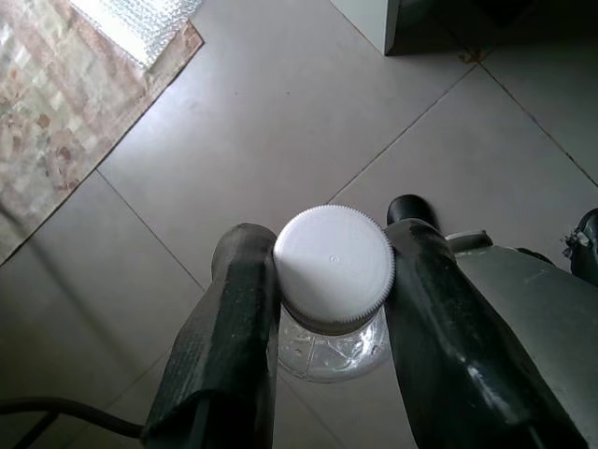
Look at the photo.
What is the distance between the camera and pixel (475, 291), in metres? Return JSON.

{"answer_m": 0.067}

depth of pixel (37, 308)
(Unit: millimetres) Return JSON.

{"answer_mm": 777}

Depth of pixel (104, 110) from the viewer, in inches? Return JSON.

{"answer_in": 26.9}

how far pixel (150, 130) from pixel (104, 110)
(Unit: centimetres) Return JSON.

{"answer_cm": 9.9}

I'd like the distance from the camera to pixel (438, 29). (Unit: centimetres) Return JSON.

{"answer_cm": 57.2}

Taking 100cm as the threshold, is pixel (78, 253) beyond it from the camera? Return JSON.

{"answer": false}

